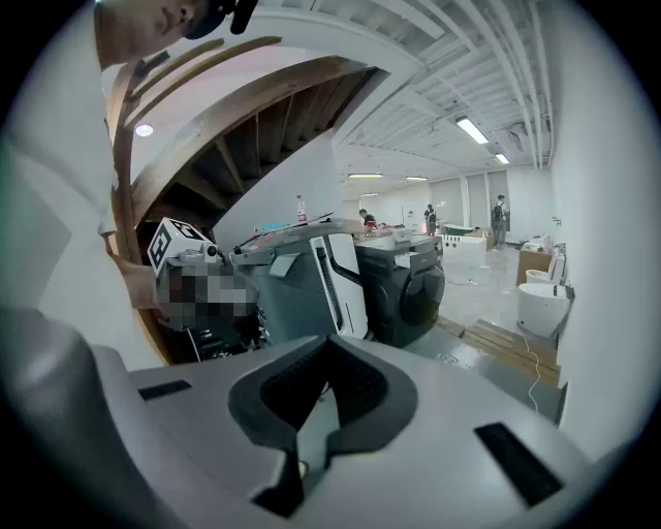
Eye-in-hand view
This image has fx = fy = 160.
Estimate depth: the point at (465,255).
approximately 285.8 centimetres
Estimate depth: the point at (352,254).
approximately 98.7 centimetres
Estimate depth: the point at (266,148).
approximately 129.7 centimetres
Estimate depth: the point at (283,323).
approximately 73.0 centimetres
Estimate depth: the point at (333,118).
approximately 174.4 centimetres
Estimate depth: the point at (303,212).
approximately 110.2 centimetres
